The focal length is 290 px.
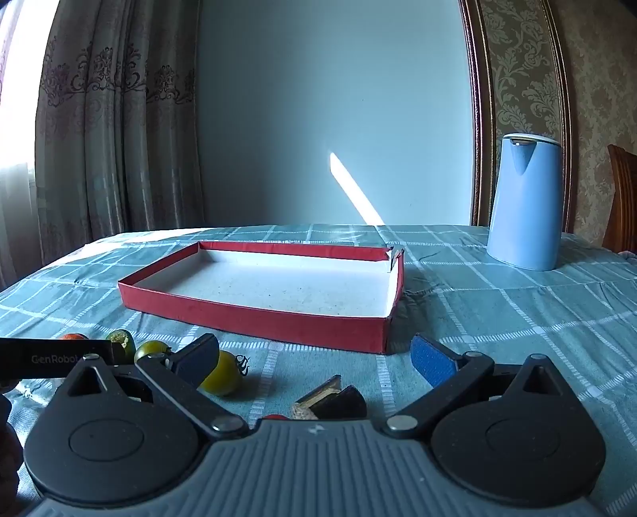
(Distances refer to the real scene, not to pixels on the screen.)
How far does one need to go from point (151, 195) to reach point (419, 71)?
3.948ft

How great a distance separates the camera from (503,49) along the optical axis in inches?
27.34

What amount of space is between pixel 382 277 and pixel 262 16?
136.8cm

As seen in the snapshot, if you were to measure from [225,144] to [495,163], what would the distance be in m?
1.14

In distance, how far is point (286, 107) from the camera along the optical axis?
3.723 feet

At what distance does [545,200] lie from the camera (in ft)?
1.24

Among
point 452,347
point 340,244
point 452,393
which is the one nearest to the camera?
point 452,393

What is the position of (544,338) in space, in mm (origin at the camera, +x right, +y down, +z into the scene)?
(233, 75, 230)

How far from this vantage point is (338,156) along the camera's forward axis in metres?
1.14

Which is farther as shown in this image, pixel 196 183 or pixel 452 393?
pixel 196 183

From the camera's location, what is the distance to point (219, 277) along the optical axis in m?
0.41

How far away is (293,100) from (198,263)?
956 millimetres

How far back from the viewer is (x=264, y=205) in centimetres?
130.7

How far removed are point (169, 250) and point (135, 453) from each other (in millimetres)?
558

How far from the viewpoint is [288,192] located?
49.43 inches

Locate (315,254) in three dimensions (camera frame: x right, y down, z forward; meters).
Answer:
(0.000, -0.014, 0.425)

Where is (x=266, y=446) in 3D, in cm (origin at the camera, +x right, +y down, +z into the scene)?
(-0.9, 3.5, 5.0)

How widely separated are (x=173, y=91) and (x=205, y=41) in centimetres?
34.6

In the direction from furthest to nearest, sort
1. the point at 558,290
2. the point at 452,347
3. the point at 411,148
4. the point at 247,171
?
the point at 247,171, the point at 411,148, the point at 558,290, the point at 452,347

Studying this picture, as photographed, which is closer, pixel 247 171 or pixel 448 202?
pixel 448 202

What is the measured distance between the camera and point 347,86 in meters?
1.03

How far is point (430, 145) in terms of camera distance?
3.278 ft

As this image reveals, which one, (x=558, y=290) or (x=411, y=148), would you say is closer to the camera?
(x=558, y=290)
